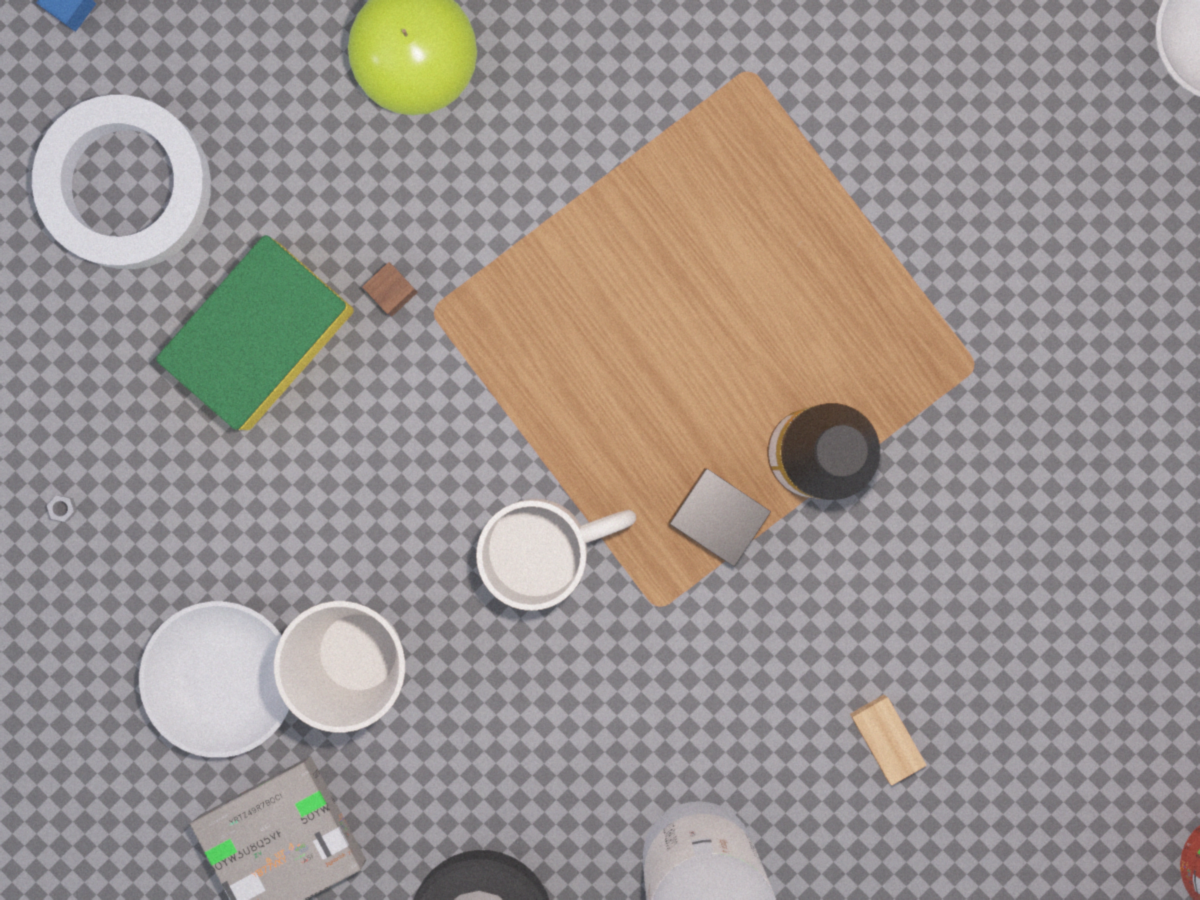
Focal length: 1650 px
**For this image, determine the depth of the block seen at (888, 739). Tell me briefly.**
The block seen at (888, 739) sits about 1104 mm away.

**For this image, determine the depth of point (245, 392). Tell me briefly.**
Point (245, 392) sits about 1082 mm away.

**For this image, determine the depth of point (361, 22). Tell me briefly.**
Point (361, 22) sits about 1059 mm away.

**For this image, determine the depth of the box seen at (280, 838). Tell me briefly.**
The box seen at (280, 838) sits about 1090 mm away.

